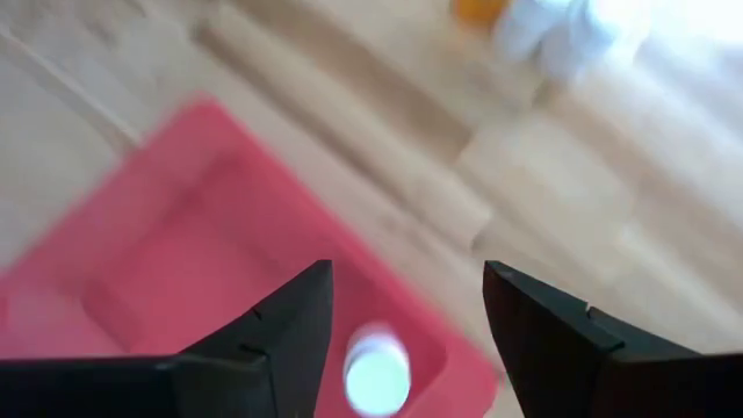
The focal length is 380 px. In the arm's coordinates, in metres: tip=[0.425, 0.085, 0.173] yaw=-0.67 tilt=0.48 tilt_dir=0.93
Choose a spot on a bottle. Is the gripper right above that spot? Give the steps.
Bottle: pixel (379, 377)
Where the gripper would land: (394, 261)
Error right in the image: about -0.011 m
Error up in the image: about -0.062 m
Image right, in the arm's axes = (cos(yaw), sin(yaw)) = (cos(-0.67), sin(-0.67)) = (0.784, -0.621)
Image up, in the arm's axes = (-sin(yaw), cos(yaw)) = (0.621, 0.784)
Move = error right * image right + error up * image up = -0.011 * (0.784, -0.621) + (-0.062) * (0.621, 0.784) = (-0.047, -0.042) m
New position = tip + move = (0.425, 0.085) + (-0.047, -0.042) = (0.378, 0.043) m
Distance to move = sqrt((-0.047)^2 + (-0.042)^2) = 0.063 m
Lined up (within 0.02 m)? 0.063 >= 0.02, so no
